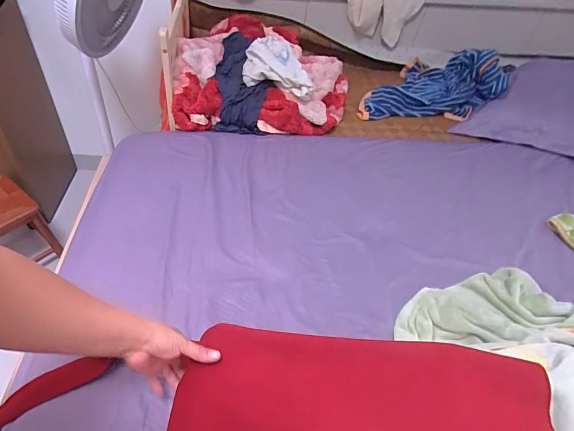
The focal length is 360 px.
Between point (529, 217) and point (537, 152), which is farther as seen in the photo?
point (537, 152)

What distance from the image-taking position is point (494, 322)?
0.660 m

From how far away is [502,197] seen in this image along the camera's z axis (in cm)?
95.9

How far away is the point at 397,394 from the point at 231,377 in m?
0.205

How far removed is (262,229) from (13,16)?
1068 mm

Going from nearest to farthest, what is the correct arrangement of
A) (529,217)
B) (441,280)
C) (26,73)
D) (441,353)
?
(441,353) → (441,280) → (529,217) → (26,73)

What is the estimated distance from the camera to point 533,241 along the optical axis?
86.5cm

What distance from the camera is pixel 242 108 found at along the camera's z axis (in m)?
1.011

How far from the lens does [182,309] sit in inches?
25.53

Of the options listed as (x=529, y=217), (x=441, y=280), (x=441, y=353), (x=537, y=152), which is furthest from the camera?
(x=537, y=152)

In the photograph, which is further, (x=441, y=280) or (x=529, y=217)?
(x=529, y=217)

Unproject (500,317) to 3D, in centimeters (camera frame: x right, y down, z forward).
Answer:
(36.5, 18.2, 67.1)

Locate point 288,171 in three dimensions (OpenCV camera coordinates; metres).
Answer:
(-0.003, -0.104, 0.896)

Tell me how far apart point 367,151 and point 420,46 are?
60.6 centimetres

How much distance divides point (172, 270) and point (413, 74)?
107.3 cm

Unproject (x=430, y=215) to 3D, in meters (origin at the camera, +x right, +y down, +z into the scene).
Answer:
(0.320, 0.006, 0.886)

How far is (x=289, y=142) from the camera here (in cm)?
98.9

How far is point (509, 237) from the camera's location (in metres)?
0.862

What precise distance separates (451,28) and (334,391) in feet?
4.324

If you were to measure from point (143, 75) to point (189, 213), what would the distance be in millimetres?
834

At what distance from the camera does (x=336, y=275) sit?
2.417ft

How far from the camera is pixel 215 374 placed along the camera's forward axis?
45.4 cm

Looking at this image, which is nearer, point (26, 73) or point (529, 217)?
point (529, 217)
